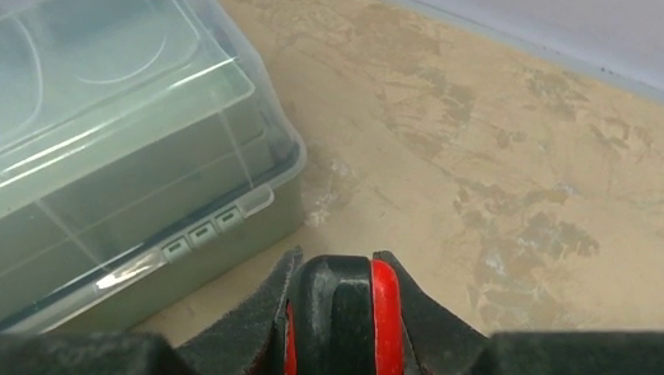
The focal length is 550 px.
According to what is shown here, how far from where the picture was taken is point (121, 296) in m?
0.383

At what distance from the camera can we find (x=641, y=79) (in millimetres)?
558

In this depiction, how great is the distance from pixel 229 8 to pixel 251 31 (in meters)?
0.053

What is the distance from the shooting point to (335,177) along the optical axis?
1.715ft

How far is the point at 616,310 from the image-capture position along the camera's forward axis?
0.434 meters

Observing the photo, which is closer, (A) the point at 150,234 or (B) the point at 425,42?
(A) the point at 150,234

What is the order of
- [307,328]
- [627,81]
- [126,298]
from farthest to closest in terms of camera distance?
[627,81], [126,298], [307,328]

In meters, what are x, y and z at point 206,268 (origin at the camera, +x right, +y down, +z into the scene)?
(-0.098, 0.063, 0.443)

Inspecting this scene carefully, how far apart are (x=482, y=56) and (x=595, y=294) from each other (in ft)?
0.898

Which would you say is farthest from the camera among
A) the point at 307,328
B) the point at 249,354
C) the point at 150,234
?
the point at 150,234

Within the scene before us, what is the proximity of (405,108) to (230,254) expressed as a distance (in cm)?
23.2

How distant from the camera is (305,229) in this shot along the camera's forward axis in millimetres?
496

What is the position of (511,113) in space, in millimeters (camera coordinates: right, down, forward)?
(180, -74, 543)

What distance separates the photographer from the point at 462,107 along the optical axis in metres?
0.553

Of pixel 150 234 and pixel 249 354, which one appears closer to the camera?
pixel 249 354

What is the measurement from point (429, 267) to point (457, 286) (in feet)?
0.091

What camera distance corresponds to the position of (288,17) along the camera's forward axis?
64.6cm

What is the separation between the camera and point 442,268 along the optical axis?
0.465 metres

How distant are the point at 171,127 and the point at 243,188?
0.262ft

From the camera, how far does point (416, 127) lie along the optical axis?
543mm

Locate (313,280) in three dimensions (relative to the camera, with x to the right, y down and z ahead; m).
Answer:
(-0.003, 0.017, 0.102)

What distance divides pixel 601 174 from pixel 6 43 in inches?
18.94

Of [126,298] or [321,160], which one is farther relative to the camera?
[321,160]
